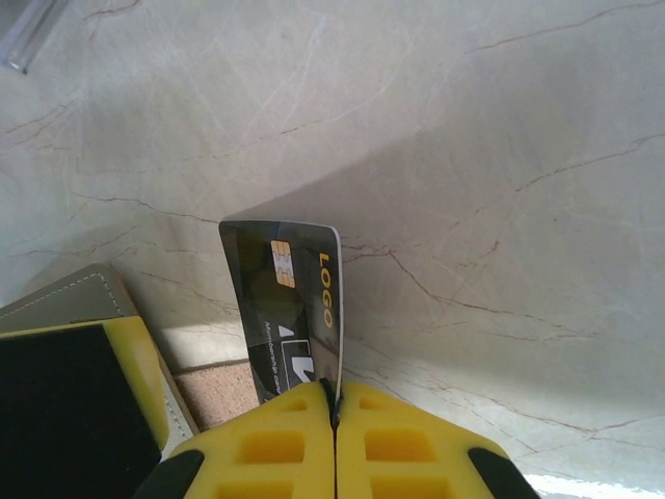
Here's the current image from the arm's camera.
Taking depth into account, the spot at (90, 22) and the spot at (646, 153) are 135 millimeters apart.
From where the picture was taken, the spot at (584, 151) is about 78 millimeters away.
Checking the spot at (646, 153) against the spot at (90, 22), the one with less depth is the spot at (646, 153).
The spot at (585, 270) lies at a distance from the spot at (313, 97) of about 70 millimeters.
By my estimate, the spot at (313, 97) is 94 millimeters from the camera.
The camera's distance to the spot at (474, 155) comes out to 85 millimeters.
